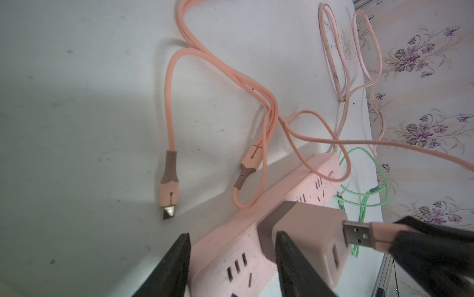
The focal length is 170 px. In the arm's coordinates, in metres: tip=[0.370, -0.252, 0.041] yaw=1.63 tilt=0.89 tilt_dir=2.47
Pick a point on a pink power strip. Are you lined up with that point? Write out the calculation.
Pink power strip: pixel (231, 269)
Where the gripper would land if it went straight down: (223, 235)
Offset right in the picture ≈ 0.001 m
Offset up in the picture ≈ -0.016 m
Picture right, in the arm's axes = (cos(yaw), sin(yaw)) = (cos(1.63), sin(1.63)) = (-0.059, 0.998)
Picture up, in the arm's axes = (-sin(yaw), cos(yaw)) = (-0.998, -0.059)
Move = offset right × picture right + offset up × picture up = 0.001 × (-0.059, 0.998) + (-0.016) × (-0.998, -0.059) = (0.016, 0.002) m
Goal = tip + move = (0.370, -0.252) + (0.016, 0.002) = (0.386, -0.250) m
Length of the move = √(0.016² + 0.002²) = 0.016 m
Lined up (within 0.02 m)? 0.016 < 0.02, so yes
